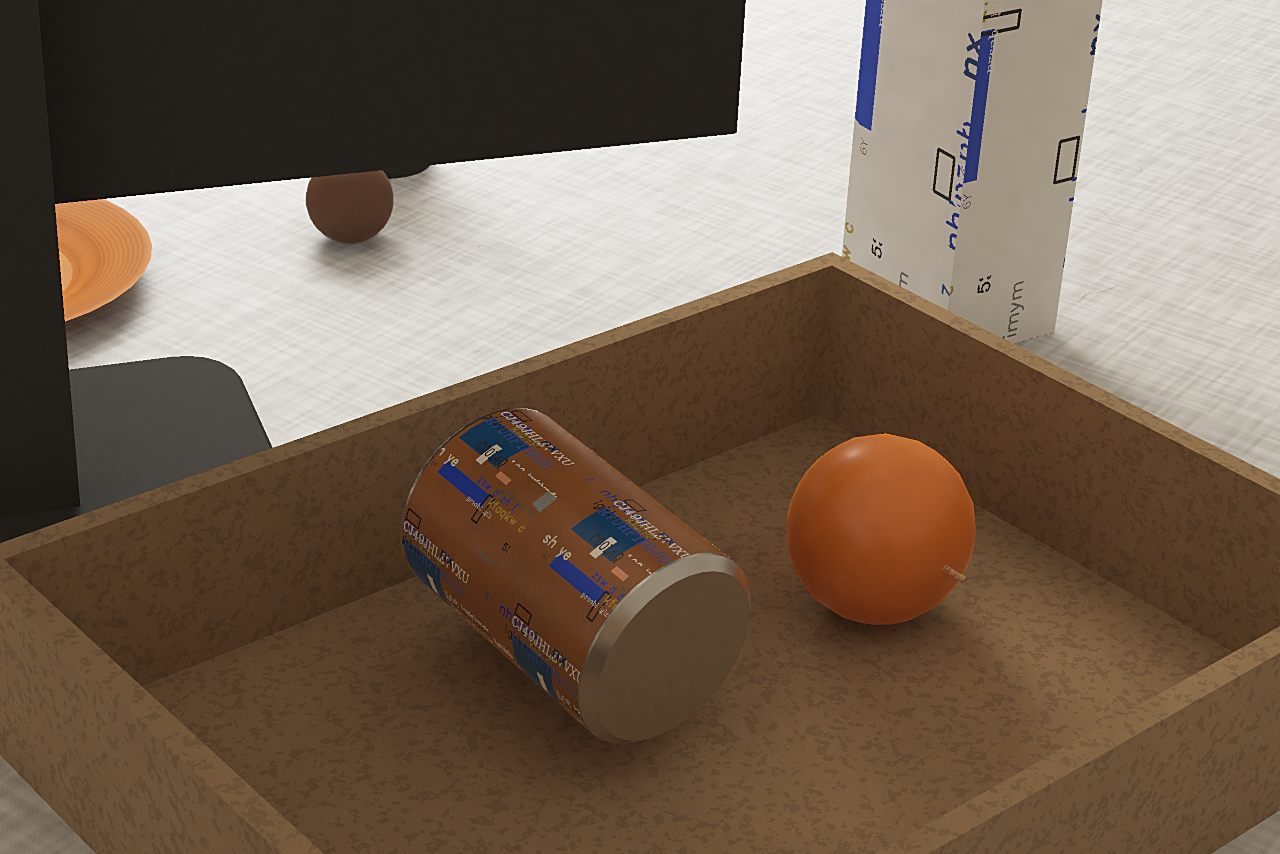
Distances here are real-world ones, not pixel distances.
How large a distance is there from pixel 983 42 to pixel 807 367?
15.7cm

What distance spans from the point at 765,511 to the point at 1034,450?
0.363ft

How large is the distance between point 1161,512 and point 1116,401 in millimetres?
46

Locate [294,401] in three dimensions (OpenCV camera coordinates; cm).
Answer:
(-15.0, -1.1, 104.3)

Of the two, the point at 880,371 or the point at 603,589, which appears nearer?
the point at 603,589

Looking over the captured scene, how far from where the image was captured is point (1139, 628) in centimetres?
91.3

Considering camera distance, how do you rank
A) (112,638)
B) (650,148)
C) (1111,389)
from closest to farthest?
(112,638) < (1111,389) < (650,148)

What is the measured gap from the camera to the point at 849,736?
846mm

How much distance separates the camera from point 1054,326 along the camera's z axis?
3.704 ft

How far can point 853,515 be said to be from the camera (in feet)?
2.846

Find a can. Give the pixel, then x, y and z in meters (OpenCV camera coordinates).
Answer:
(575, 574), at (-0.021, 0.048, 0.784)

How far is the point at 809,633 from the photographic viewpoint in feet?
2.955

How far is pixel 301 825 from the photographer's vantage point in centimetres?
79.1

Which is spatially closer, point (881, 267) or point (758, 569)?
point (758, 569)

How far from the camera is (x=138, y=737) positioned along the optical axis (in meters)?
0.723

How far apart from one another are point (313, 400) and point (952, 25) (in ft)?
1.049

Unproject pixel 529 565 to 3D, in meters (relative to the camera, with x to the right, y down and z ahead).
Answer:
(-0.037, 0.046, 0.794)

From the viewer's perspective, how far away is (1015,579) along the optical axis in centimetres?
93.9
